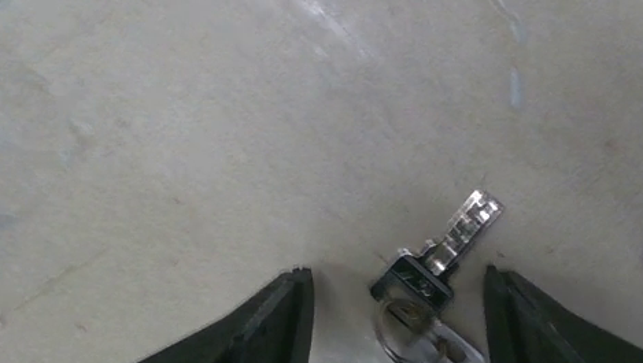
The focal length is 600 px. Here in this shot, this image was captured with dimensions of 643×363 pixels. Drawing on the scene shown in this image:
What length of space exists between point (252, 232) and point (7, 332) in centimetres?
8.3

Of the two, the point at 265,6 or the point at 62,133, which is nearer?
the point at 265,6

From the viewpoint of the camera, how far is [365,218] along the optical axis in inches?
6.15

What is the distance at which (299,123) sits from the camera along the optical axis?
0.513 ft

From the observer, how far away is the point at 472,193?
0.148 metres

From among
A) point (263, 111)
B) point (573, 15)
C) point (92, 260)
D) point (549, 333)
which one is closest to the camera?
point (549, 333)

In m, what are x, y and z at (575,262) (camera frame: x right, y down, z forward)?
(0.064, 0.021, 0.144)

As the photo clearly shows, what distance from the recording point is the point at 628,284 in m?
0.141

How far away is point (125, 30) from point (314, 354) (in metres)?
0.100

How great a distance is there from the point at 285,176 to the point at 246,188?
1.2cm

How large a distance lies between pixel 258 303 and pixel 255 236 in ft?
0.169

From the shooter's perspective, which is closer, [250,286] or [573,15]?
[573,15]

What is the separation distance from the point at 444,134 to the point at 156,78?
0.254ft

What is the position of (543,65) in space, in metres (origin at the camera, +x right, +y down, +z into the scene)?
(0.054, -0.028, 0.138)

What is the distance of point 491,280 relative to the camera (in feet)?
0.444

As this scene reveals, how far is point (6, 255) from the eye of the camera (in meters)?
0.185

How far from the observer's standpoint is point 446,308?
6.07 inches

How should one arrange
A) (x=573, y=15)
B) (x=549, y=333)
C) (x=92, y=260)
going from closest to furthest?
(x=549, y=333) < (x=573, y=15) < (x=92, y=260)

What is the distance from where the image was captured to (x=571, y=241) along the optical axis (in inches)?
5.65

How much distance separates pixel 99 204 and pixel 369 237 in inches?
2.99

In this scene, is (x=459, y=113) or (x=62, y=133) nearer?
(x=459, y=113)

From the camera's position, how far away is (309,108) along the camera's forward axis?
15.5 cm

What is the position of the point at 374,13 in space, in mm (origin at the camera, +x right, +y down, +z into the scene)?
(14, -42, 147)
